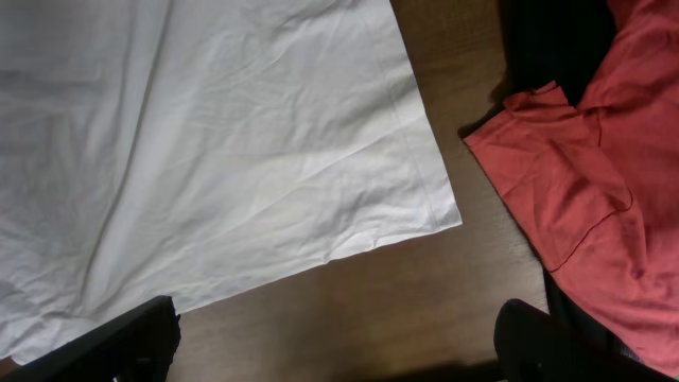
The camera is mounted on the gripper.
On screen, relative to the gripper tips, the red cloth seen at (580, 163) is higher.
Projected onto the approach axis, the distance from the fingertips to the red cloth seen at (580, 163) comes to 19.5 centimeters.
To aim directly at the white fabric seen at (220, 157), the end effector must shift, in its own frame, down.
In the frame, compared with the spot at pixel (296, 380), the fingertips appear higher.
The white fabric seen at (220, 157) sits 30.1 centimeters from the gripper's fingertips.
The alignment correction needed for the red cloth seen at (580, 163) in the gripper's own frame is 20.0 centimeters to the right and 2.6 centimeters down.
